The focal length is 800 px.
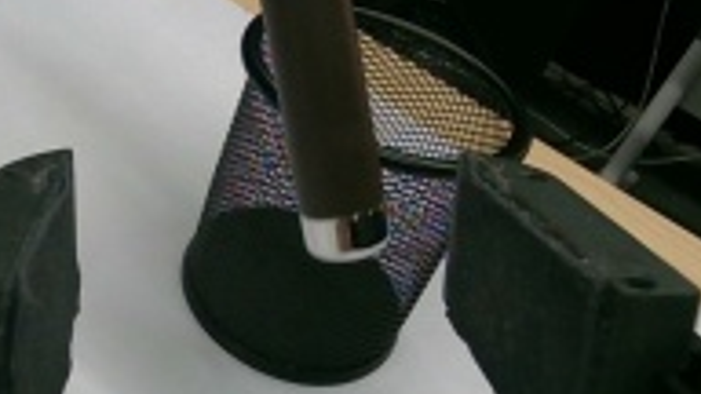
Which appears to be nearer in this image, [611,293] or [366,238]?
[611,293]

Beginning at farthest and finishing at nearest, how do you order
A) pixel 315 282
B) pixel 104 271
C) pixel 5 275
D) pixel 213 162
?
pixel 213 162 → pixel 104 271 → pixel 315 282 → pixel 5 275

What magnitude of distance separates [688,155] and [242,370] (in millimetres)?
1819

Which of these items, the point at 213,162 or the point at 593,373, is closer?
the point at 593,373

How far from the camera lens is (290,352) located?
0.262m

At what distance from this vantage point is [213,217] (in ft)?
0.847

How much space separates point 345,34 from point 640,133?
1610mm

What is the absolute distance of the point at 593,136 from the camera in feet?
6.346

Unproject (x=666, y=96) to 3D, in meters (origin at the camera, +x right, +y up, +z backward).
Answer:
(0.578, 0.192, -1.622)

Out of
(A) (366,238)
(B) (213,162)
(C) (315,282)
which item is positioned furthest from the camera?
(B) (213,162)

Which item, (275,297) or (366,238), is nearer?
(366,238)

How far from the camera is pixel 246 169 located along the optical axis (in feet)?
0.776

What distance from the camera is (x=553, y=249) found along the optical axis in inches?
3.24

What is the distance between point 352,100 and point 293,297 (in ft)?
0.331

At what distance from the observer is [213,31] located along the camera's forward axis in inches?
17.08

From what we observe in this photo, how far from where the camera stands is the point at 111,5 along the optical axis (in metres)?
0.417

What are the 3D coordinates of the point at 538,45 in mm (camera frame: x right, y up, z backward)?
(373, 313, -1718)

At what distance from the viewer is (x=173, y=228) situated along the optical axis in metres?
0.302

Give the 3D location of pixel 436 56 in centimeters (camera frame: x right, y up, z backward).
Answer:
(2.7, 4.7, -27.4)

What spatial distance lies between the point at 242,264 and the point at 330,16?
112 millimetres

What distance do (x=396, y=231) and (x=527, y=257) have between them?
0.476 feet

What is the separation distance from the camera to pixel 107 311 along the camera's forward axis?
0.259 m
